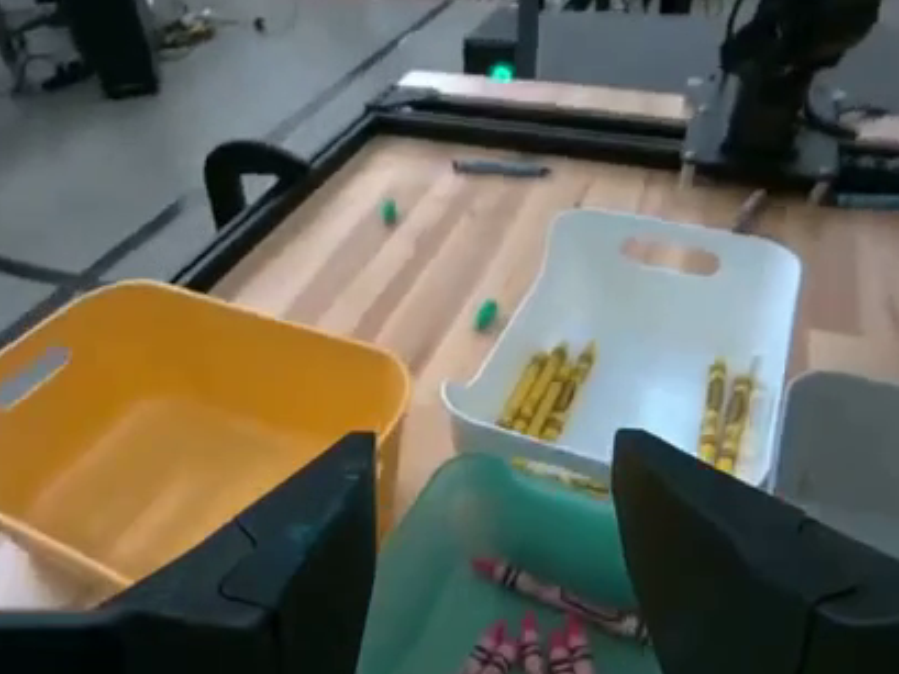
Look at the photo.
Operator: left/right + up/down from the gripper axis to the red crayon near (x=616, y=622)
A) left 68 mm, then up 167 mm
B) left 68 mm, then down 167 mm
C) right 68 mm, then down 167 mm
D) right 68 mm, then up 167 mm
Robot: C
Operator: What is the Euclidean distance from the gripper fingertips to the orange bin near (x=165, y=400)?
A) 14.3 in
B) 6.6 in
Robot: A
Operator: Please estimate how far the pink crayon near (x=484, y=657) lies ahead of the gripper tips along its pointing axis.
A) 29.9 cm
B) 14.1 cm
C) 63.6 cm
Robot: B
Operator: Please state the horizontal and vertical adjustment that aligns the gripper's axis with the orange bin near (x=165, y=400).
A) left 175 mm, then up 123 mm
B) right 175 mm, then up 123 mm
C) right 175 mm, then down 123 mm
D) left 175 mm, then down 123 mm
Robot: D
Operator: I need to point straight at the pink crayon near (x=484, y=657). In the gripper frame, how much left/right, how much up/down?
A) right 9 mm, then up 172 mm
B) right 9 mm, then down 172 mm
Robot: B
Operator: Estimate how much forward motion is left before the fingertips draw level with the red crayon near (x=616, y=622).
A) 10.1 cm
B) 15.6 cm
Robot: B
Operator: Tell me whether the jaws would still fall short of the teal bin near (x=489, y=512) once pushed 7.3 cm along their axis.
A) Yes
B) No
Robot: A
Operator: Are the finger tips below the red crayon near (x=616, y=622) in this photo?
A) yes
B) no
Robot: B
